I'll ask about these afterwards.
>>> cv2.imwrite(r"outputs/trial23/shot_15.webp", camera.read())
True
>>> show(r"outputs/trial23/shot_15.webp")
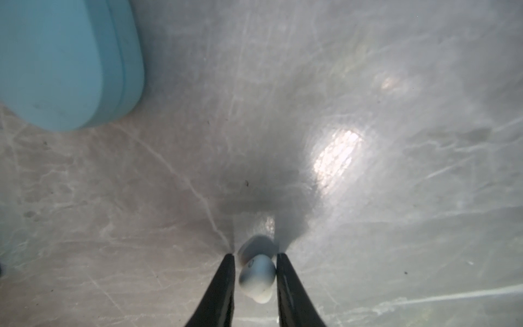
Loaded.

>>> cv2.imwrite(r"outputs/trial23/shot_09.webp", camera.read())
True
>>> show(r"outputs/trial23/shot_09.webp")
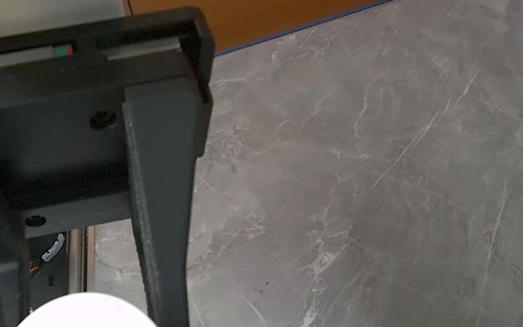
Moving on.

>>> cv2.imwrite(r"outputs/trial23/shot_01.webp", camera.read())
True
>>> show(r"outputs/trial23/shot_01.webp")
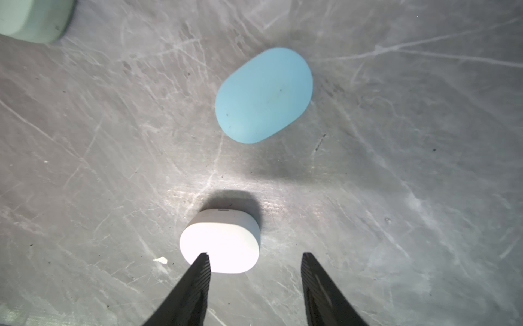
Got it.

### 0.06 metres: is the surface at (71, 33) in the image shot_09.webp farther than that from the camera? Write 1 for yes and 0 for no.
1

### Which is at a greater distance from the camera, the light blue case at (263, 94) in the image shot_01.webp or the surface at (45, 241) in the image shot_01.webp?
The surface at (45, 241) in the image shot_01.webp lies farther out.

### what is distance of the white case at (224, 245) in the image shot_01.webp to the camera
Roughly 0.133 metres.

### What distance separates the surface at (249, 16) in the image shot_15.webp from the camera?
Approximately 0.066 metres.

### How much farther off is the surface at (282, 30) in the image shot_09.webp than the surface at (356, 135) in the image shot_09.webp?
About 0.189 metres.

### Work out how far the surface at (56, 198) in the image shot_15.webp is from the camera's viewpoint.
Its depth is about 0.097 metres.

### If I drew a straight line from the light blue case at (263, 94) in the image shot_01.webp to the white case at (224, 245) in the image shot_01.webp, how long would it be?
My estimate is 0.101 metres.

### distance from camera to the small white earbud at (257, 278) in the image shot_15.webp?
The depth is 0.089 metres.

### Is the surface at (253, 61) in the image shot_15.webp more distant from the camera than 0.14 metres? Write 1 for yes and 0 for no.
0

